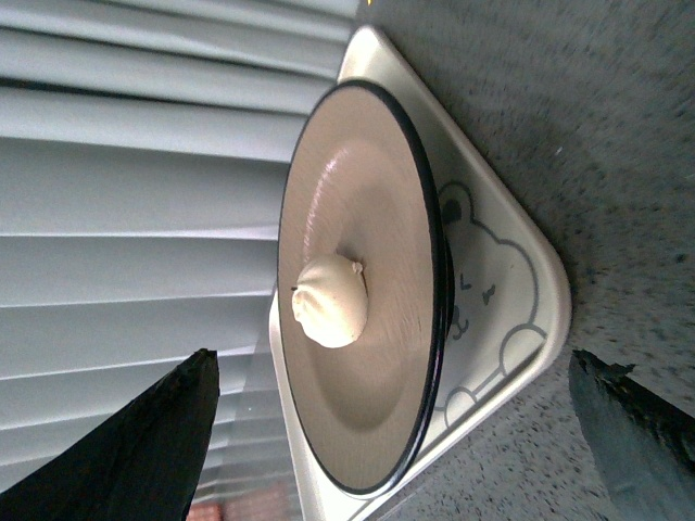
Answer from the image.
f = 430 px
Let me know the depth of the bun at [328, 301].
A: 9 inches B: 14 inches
A: 9 inches
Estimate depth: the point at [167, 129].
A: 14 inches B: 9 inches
A: 14 inches
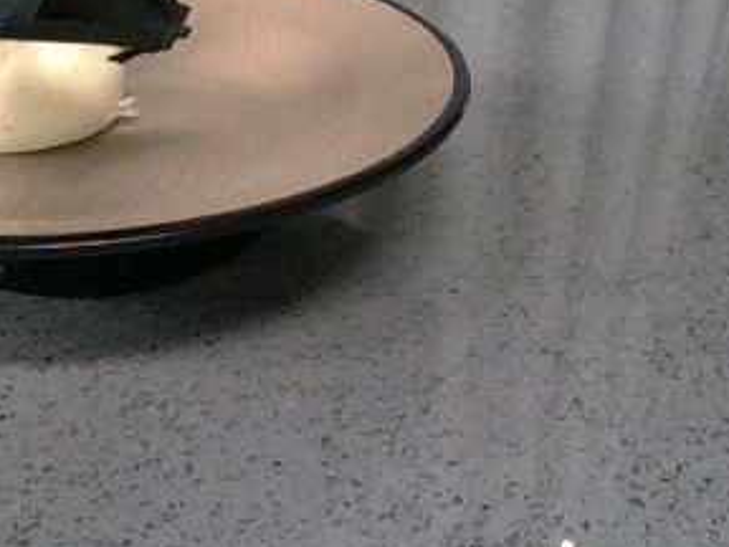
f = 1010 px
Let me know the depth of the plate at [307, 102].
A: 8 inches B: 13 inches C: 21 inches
B: 13 inches
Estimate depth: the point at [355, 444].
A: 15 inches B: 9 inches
B: 9 inches
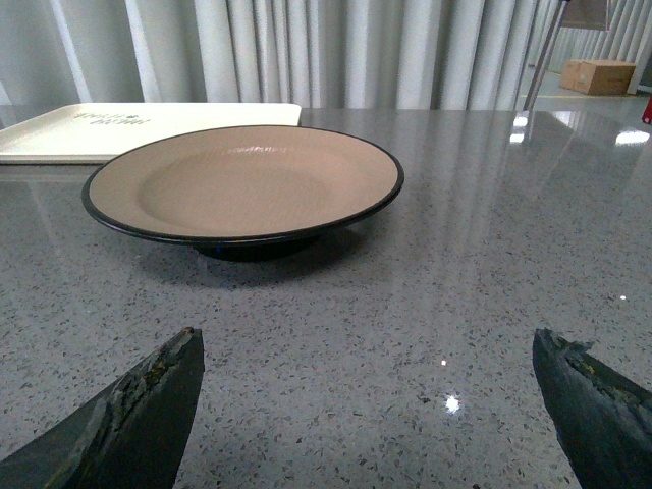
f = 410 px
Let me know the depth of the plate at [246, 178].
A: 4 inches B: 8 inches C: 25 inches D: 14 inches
D: 14 inches
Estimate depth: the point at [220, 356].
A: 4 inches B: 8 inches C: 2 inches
B: 8 inches
